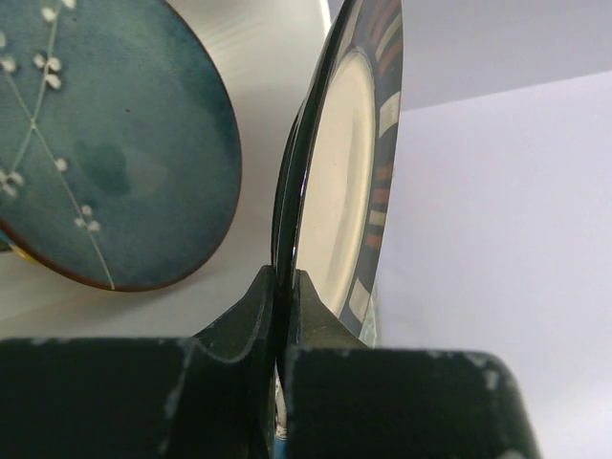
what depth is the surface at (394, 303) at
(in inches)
35.3
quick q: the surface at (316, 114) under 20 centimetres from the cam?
Yes
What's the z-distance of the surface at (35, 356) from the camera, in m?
0.033
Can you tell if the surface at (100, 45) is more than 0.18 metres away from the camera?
Yes
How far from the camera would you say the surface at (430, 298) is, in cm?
85.1
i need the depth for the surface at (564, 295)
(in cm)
71.8
